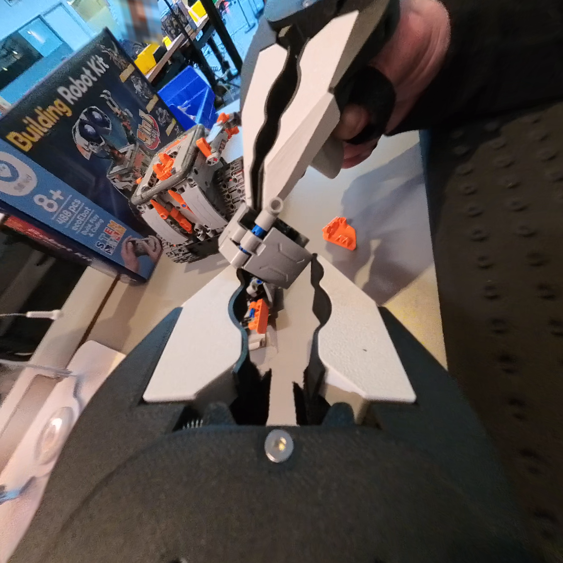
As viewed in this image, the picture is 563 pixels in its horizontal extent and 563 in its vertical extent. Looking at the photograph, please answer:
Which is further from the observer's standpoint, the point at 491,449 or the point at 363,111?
the point at 363,111

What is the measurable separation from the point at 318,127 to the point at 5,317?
5.026ft

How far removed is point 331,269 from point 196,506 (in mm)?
96

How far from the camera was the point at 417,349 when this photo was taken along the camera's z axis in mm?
75

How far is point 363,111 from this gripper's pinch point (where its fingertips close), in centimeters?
9.2

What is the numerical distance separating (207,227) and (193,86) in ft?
1.77

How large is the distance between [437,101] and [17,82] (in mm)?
7397

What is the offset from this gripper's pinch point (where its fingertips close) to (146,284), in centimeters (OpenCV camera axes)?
(-22.2, 2.1, 23.6)

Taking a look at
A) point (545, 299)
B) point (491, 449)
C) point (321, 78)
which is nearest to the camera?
point (491, 449)

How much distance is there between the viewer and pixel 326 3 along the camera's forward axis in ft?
0.39

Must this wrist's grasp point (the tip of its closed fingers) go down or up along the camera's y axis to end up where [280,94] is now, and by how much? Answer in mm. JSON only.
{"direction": "up", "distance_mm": 92}

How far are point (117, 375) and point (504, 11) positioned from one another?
0.31m

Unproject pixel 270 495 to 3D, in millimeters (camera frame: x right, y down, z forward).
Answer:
(-2, 39, 43)

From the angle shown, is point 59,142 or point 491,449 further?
point 59,142

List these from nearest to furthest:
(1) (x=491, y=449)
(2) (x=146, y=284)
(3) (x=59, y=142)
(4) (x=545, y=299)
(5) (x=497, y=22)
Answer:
(1) (x=491, y=449) < (4) (x=545, y=299) < (5) (x=497, y=22) < (3) (x=59, y=142) < (2) (x=146, y=284)

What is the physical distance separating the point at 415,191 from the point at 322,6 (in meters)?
0.16

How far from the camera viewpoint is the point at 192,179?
9.29 inches

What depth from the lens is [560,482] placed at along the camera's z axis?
4.06 inches

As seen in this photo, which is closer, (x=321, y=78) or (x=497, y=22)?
(x=321, y=78)

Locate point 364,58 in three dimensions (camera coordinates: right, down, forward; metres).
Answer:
(0.038, -0.102, 0.108)

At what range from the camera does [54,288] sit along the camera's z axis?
1.17 meters

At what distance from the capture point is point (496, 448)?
0.12 m

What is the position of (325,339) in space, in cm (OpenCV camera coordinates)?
(1.4, 1.9, 7.9)

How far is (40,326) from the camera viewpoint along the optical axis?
1121 mm

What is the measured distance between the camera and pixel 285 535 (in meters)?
0.04

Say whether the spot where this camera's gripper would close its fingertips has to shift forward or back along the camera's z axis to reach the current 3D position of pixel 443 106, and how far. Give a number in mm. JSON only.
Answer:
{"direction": "forward", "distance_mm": 43}

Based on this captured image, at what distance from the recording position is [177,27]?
2246mm
